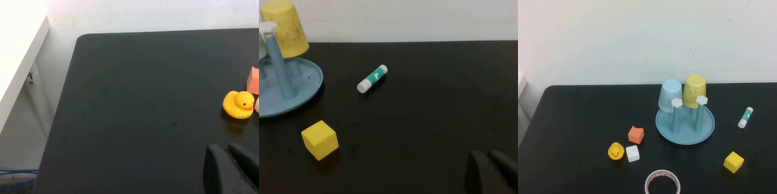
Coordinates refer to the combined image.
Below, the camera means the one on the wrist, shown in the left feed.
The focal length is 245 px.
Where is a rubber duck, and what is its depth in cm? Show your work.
Location: (239, 104)
Endpoints: (238, 92), (238, 118)
Apparent size = 118 − 92 = 26 px
True size ≈ 4.5 cm
Depth = focal length × true size ÷ apparent size = 245 × 4.5 ÷ 26 = 42.4 cm
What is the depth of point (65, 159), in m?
0.37
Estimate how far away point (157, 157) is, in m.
0.37
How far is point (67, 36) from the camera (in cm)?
70.0
